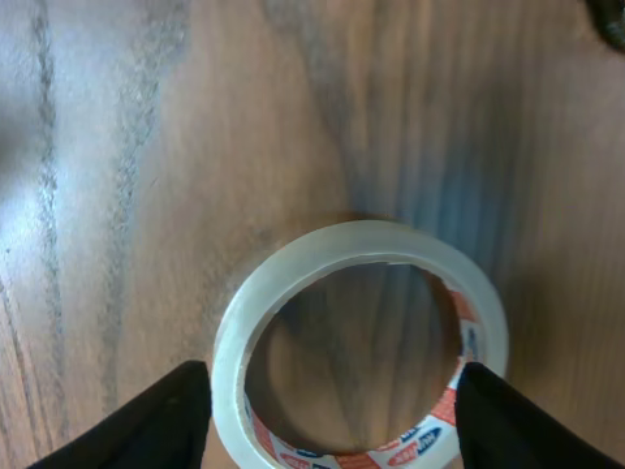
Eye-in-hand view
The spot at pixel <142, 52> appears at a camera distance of 4.1 inches.
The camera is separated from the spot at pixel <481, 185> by 5.1 inches.
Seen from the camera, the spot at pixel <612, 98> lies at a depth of 5.1 inches.
